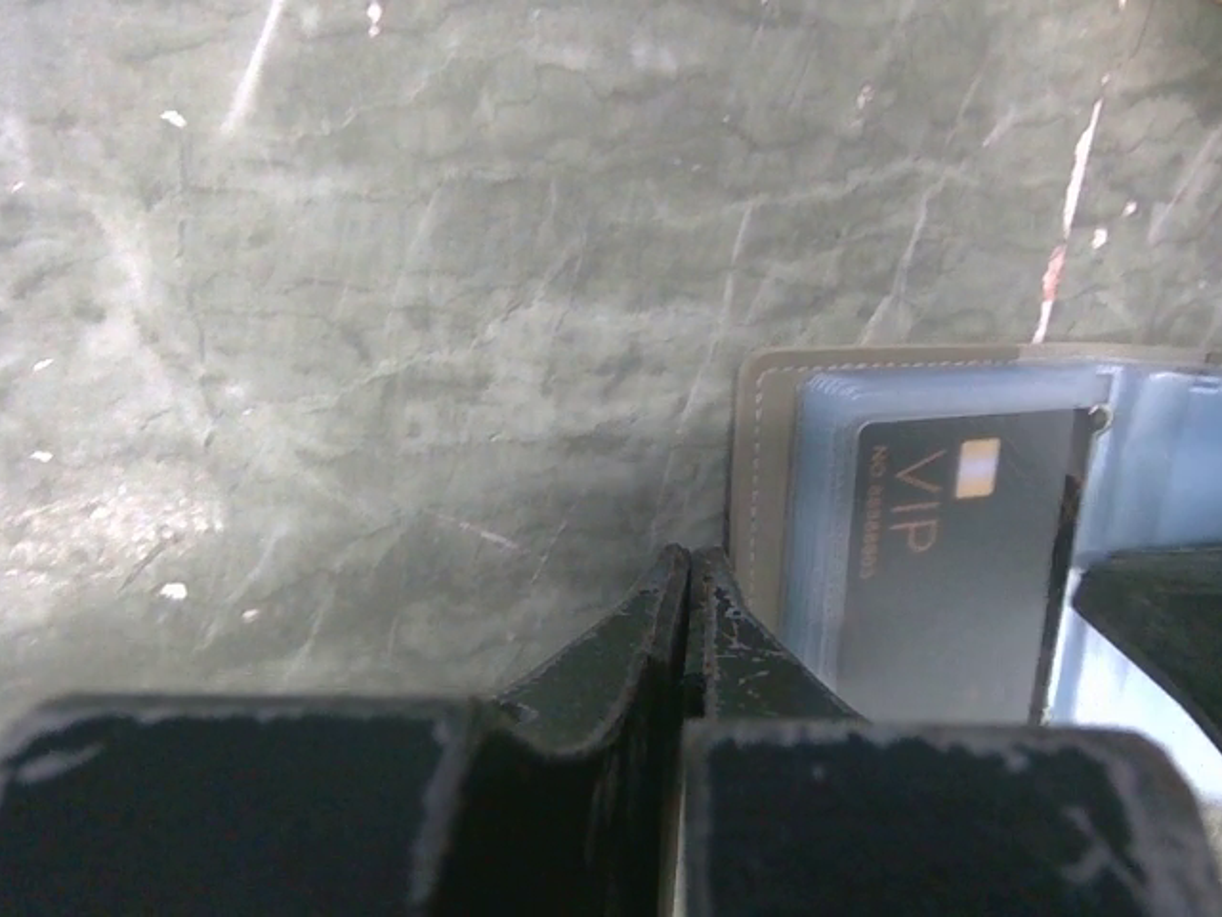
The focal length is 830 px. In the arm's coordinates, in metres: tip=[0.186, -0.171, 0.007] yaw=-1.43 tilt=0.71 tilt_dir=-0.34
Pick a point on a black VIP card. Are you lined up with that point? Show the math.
Black VIP card: pixel (963, 488)
Going straight down, the gripper lands at: (686, 552)
Error right in the picture ≈ 0.051 m
Error up in the picture ≈ 0.011 m
Picture right, in the arm's axes = (cos(yaw), sin(yaw)) = (cos(-1.43), sin(-1.43)) = (0.140, -0.990)
Picture up, in the arm's axes = (-sin(yaw), cos(yaw)) = (0.990, 0.140)
Move = error right × picture right + error up × picture up = 0.051 × (0.140, -0.990) + 0.011 × (0.990, 0.140) = (0.018, -0.049) m
Target = tip + move = (0.186, -0.171) + (0.018, -0.049) = (0.204, -0.220) m
Length of the move = √(0.018² + (-0.049)²) = 0.052 m
Lined up (within 0.02 m)? 0.052 ≥ 0.02, so no
